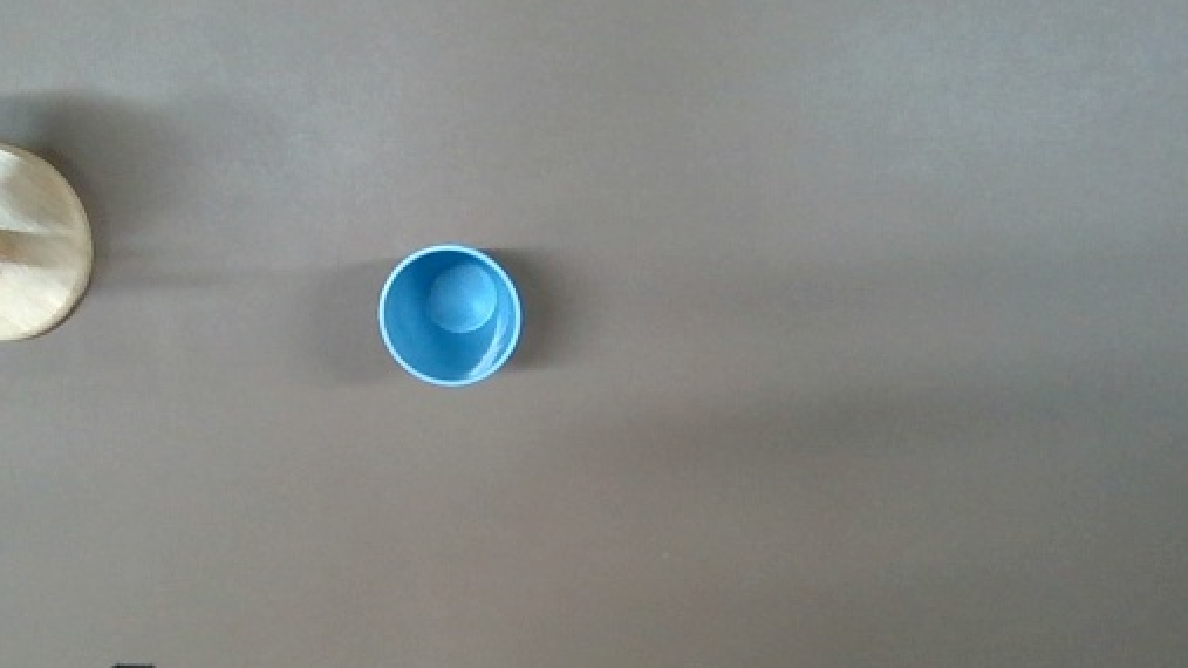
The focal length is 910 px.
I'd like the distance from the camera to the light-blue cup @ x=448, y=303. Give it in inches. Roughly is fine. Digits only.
24
